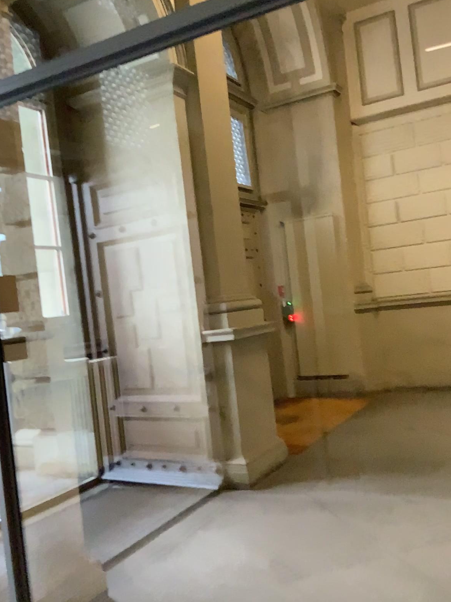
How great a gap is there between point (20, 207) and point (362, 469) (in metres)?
3.33

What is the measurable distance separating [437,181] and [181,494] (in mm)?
3942

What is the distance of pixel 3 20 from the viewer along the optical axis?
3446mm

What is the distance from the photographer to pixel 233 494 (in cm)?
478

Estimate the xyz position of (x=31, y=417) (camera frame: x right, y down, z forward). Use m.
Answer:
(-0.99, 0.60, 3.12)

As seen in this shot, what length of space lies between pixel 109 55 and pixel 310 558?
2970 millimetres

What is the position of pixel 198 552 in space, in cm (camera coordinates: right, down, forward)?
(-17, 158, 382)

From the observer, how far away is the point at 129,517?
14.7ft

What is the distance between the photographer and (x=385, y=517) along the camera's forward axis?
13.3 ft

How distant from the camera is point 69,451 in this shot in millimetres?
3359

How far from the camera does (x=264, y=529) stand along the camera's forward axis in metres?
4.09

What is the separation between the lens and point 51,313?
3344 mm

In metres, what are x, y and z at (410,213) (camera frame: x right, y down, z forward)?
(0.45, -0.21, 1.50)

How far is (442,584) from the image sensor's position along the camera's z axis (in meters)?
3.12

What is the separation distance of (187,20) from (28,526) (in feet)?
8.11

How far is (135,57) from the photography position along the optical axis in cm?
178

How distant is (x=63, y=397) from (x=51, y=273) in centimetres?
70

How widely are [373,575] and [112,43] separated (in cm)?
290
